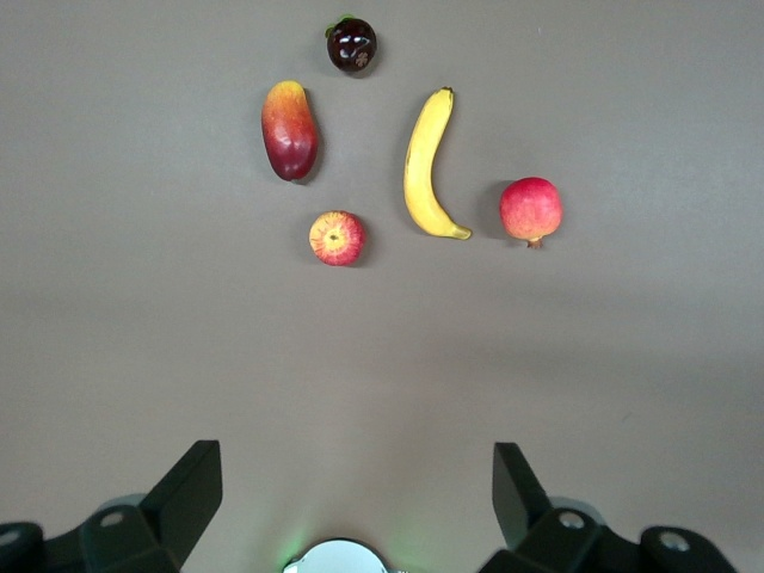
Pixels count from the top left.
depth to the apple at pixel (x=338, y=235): 57.8 centimeters.
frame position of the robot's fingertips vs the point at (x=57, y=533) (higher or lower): Higher.
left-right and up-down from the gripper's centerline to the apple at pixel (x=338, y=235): Left by 5.0 centimeters and up by 9.5 centimeters.
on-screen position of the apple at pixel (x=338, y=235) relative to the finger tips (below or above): Above.
